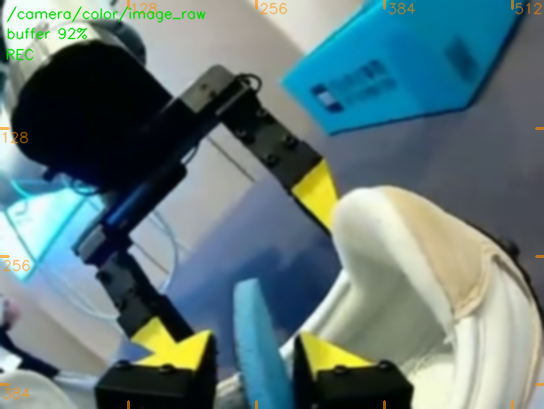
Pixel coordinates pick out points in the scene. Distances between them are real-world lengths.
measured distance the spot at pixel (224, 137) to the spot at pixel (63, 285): 4 feet
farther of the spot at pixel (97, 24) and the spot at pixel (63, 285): the spot at pixel (63, 285)
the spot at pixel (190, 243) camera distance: 6 feet
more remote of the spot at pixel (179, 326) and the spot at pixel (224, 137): the spot at pixel (224, 137)
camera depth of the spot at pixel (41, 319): 5 feet
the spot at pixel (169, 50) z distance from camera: 5 feet
